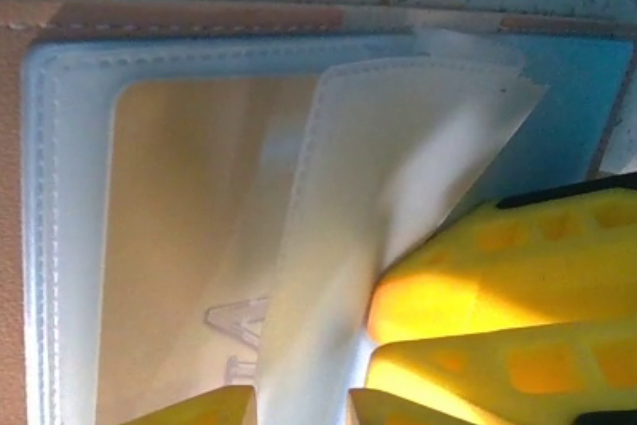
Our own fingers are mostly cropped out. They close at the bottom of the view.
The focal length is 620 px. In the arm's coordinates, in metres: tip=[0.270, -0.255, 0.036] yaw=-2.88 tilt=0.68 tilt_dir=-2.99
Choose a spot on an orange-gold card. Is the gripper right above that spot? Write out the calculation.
Orange-gold card: pixel (182, 240)
Going straight down, the gripper lands at: (224, 340)
Error right in the image: about -0.006 m
Error up in the image: about 0.023 m
Image right, in the arm's axes = (cos(yaw), sin(yaw)) = (cos(-2.88), sin(-2.88)) = (-0.966, -0.259)
Image up, in the arm's axes = (-sin(yaw), cos(yaw)) = (0.259, -0.966)
Move = error right * image right + error up * image up = -0.006 * (-0.966, -0.259) + 0.023 * (0.259, -0.966) = (0.012, -0.021) m
New position = tip + move = (0.270, -0.255) + (0.012, -0.021) = (0.282, -0.276) m
Distance to move = sqrt(0.012^2 + (-0.021)^2) = 0.024 m
Lined up (within 0.02 m)? 0.024 >= 0.02, so no
